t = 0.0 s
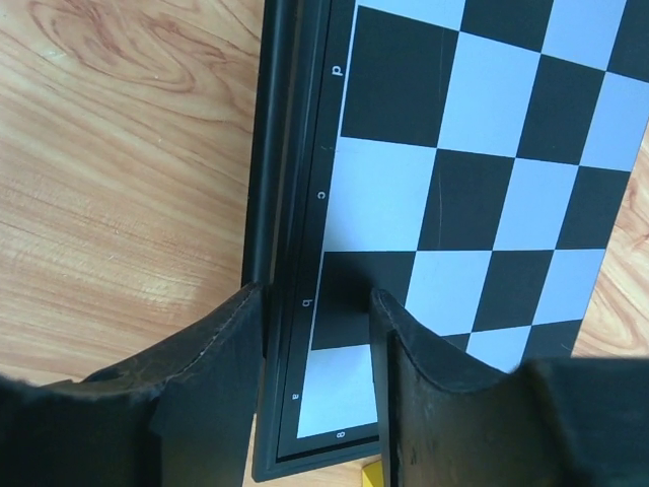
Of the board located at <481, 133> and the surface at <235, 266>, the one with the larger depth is the surface at <235, 266>.
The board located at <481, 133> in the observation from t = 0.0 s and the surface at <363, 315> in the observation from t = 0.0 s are 73 mm apart.
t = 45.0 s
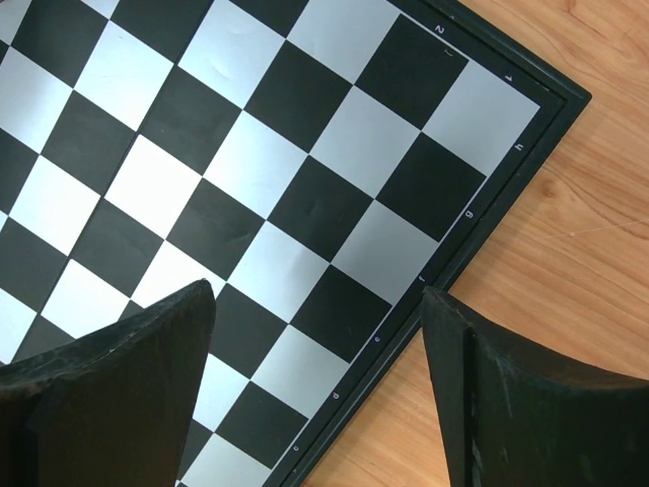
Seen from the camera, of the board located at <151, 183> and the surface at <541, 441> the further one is the board located at <151, 183>.
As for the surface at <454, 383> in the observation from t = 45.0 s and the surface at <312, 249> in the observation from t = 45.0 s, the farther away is the surface at <312, 249> in the observation from t = 45.0 s.
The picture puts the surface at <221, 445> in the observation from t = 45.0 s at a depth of 222 mm.
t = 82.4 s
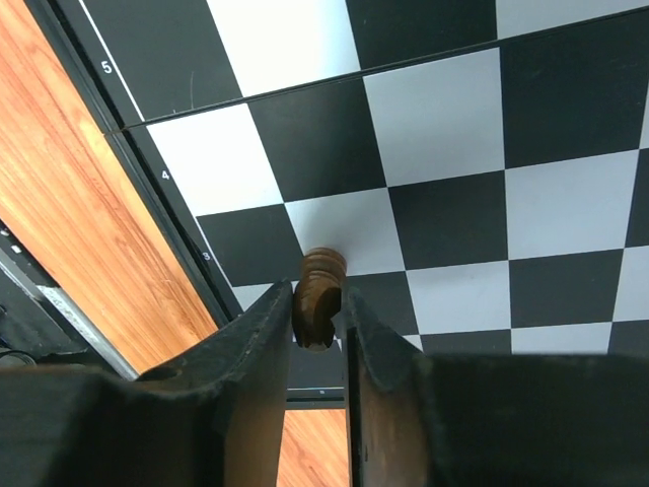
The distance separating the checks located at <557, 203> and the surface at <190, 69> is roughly 117 mm.
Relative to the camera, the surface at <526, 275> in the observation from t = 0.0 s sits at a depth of 177 mm.
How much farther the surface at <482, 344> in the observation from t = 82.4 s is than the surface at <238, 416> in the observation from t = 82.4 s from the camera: 99 mm.
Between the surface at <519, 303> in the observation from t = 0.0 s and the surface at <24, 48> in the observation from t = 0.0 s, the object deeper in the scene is the surface at <519, 303> in the observation from t = 0.0 s.
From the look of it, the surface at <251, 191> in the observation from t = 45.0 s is 199 mm from the camera.
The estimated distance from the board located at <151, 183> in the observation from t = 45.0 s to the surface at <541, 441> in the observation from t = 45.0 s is 189 mm.
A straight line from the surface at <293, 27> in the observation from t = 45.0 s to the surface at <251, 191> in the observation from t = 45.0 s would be 73 mm long.
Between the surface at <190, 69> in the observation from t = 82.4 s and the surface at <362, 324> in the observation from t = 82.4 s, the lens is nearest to the surface at <362, 324> in the observation from t = 82.4 s.
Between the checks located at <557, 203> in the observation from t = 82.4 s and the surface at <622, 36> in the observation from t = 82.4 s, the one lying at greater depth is the checks located at <557, 203> in the observation from t = 82.4 s.
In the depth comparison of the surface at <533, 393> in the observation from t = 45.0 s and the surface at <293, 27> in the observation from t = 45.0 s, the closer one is the surface at <533, 393> in the observation from t = 45.0 s.
